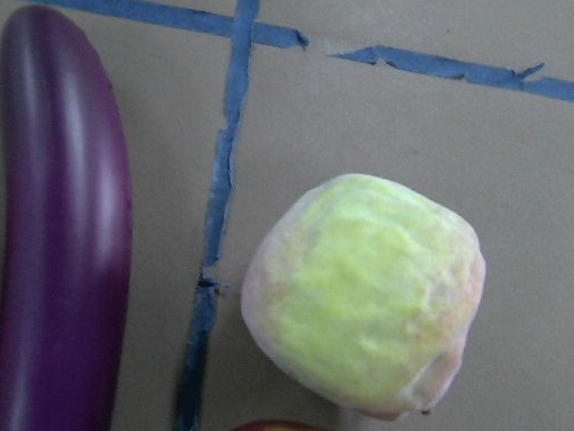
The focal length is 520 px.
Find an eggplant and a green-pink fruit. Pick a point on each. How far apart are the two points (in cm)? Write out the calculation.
Eggplant: pixel (69, 221), depth ≈ 17.2 cm
Green-pink fruit: pixel (364, 283), depth ≈ 13.8 cm
Offset across the image ≈ 9.2 cm
Depth offset = 17.2 - 13.8 = 3.4 cm
Straight-line distance = √(offset across the image² + depth offset²) = √(9.2² + 3.4²) = 9.8 cm
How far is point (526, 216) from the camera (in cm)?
22.9
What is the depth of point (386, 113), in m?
0.230
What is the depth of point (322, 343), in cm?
14.0
